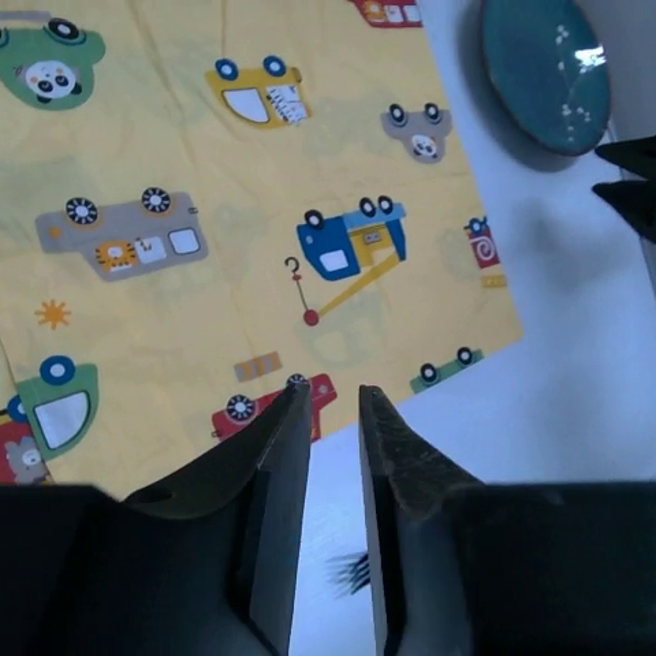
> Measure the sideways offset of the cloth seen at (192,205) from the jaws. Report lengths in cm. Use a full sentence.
The arm's lateral step to align the jaws with the cloth is 10.9 centimeters to the left.
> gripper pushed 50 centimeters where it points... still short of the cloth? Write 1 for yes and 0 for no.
0
